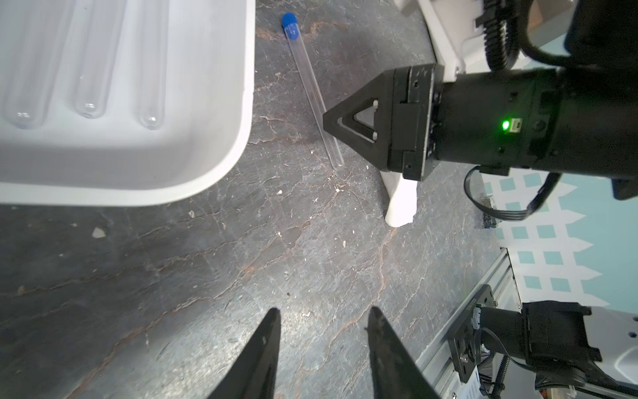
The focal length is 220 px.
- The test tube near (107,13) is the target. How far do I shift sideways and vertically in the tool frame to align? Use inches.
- The alignment correction needed for the test tube near (107,13) in the gripper's frame is 5.4 inches to the left and 4.7 inches up.
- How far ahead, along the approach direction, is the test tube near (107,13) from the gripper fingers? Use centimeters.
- The test tube near (107,13) lies ahead of the gripper tips, along the gripper axis, by 11.2 centimeters.
